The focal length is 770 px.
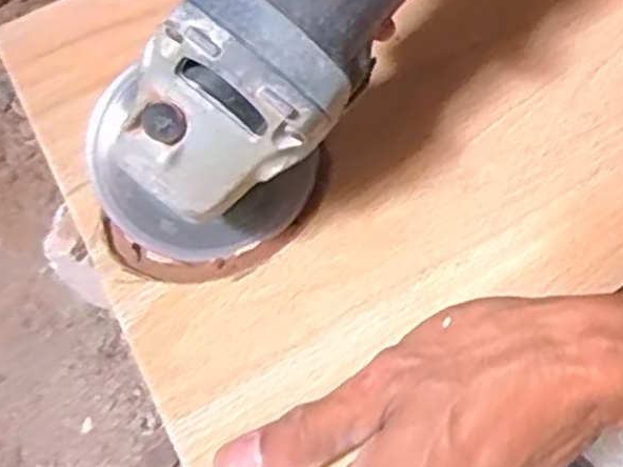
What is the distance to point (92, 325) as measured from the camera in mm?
484

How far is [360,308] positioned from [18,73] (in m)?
0.283

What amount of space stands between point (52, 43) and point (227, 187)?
0.262 m

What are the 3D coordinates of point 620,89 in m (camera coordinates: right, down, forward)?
(0.158, -0.073, 0.370)

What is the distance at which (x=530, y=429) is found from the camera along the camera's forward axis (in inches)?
10.20

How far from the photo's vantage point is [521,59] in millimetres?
401

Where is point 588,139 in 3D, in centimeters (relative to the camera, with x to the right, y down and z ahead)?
(13.5, -4.6, 35.7)

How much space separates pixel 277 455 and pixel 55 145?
0.784 feet

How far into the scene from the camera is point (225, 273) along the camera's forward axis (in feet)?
1.209

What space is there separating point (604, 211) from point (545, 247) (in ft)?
0.108

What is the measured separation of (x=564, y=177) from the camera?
1.141 ft

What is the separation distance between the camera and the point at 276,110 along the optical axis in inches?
11.20

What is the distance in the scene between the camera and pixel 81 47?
509 mm

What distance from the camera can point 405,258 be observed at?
34.4cm

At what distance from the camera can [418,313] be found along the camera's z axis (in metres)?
0.326

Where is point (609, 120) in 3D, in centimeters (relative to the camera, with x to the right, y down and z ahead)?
(14.8, -5.6, 36.0)

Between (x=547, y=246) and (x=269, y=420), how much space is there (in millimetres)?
135
